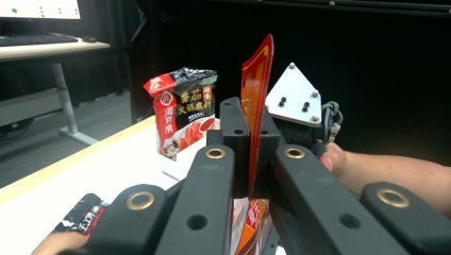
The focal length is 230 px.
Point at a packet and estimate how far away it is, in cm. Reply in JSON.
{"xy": [181, 89], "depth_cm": 44.1}
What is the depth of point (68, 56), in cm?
112.2
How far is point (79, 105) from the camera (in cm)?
235.1
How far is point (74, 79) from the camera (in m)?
2.220
